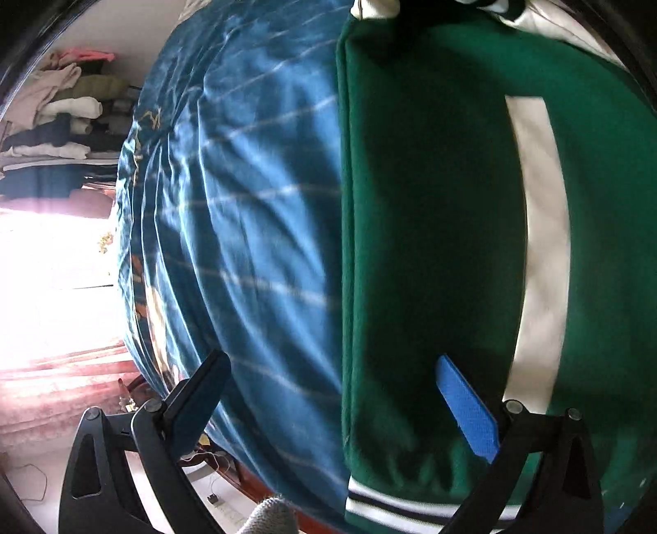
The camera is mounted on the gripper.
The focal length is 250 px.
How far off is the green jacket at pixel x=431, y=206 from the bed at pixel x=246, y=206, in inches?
5.2
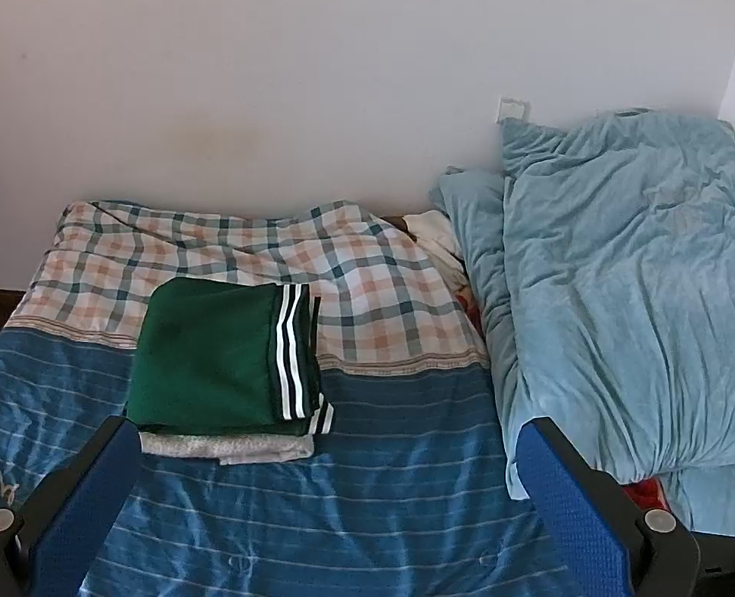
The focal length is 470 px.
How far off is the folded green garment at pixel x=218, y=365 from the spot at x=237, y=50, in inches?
33.9
